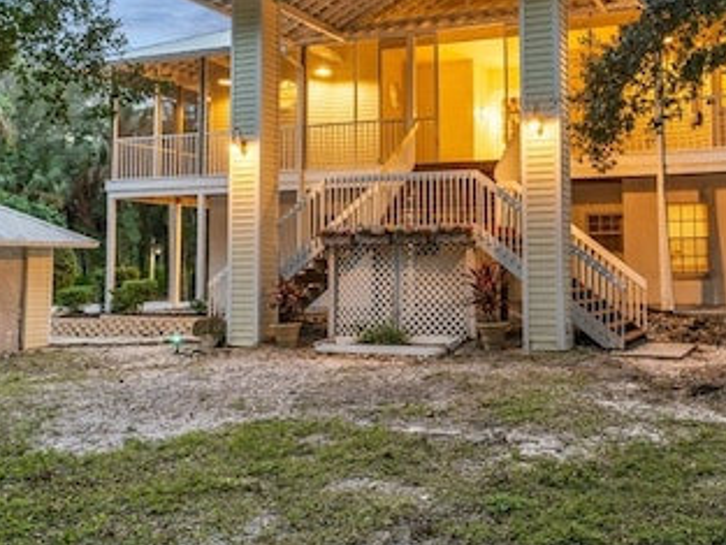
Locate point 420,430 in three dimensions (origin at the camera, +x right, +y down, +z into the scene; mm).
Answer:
(482, 1238, 6627)

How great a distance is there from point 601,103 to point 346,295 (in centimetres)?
511

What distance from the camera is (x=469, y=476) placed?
17.0 feet

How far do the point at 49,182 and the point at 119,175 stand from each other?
10.1 metres

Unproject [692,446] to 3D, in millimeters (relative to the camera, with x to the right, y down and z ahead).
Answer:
(2335, 1226, 5686)

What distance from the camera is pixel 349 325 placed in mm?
12624

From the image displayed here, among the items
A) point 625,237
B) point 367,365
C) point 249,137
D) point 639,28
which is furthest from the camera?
point 625,237

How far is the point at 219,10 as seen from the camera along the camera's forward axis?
13148mm

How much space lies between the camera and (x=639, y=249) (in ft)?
49.1

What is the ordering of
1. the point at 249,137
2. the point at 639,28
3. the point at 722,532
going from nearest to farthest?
the point at 722,532 → the point at 639,28 → the point at 249,137

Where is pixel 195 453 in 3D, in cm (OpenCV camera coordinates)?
(-115, 125, 609)

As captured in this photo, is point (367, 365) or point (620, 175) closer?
point (367, 365)

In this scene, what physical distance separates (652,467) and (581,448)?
65cm

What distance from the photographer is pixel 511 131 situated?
1417cm

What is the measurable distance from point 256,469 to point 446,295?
6.86 metres

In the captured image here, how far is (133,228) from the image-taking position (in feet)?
92.7

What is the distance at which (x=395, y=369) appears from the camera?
33.1 ft

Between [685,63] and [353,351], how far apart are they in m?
5.98

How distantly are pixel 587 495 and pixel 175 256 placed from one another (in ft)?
52.6

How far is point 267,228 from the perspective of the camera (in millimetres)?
12777

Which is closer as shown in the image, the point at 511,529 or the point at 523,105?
the point at 511,529

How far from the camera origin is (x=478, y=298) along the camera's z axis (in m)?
11.7

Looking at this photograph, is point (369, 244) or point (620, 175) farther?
point (620, 175)
